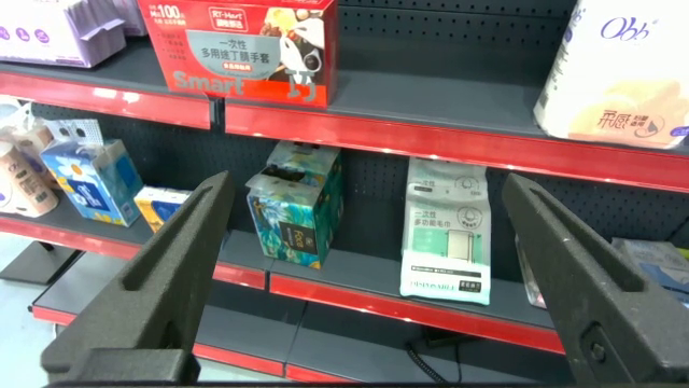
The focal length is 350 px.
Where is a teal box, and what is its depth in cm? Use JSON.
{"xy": [92, 168], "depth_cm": 67.7}
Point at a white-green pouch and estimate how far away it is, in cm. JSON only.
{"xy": [446, 240], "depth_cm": 68.4}
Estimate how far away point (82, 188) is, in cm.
71.9
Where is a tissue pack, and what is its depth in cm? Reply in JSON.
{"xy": [56, 32], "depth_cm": 49.1}
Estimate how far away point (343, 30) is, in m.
0.640
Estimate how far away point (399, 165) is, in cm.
80.5
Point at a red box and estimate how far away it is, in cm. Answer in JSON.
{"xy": [250, 49], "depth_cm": 42.1}
